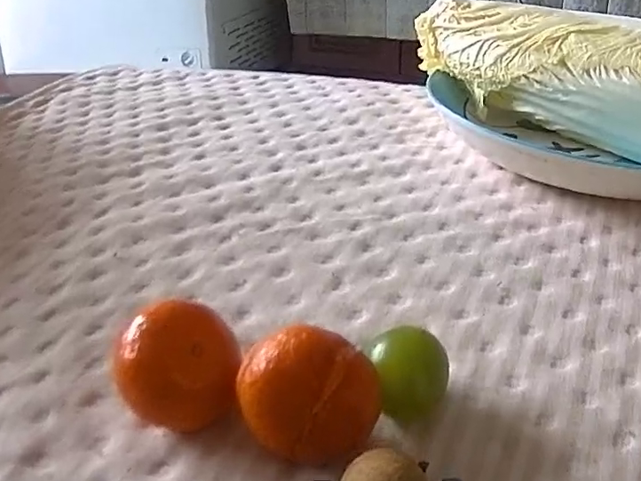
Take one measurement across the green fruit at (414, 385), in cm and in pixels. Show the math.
True size ~ 3.1 cm
Edges: (397, 325), (426, 424)
Size in pixels = sqrt((426 - 397)**2 + (424 - 325)**2) = 103 px
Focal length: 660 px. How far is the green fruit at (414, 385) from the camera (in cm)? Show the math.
Distance from the camera = focal length * true size / size in pixels = 660 * 3.1 / 103 = 19.9 cm
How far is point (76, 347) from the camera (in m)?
0.225
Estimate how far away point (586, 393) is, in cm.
21.2
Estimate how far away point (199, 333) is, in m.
0.185
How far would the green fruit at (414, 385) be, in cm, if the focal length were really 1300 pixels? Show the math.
Distance from the camera = focal length * true size / size in pixels = 1300 * 3.1 / 103 = 39.1 cm
